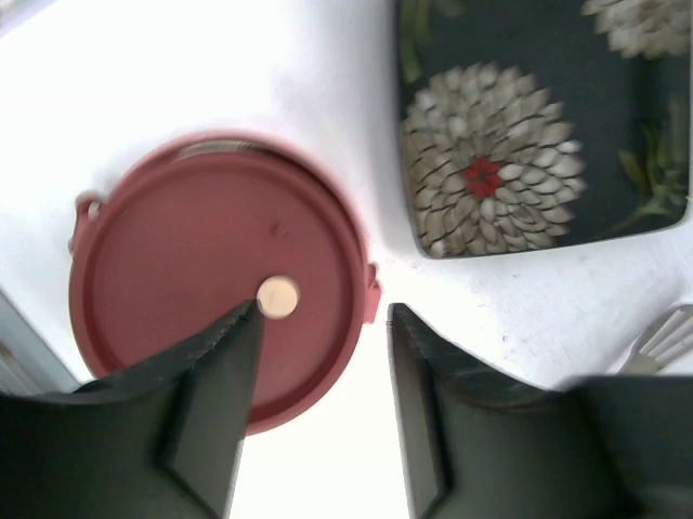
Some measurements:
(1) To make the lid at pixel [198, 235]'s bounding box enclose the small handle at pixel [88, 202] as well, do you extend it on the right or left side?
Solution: left
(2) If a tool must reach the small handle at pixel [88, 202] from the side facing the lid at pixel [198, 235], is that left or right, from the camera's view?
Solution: right
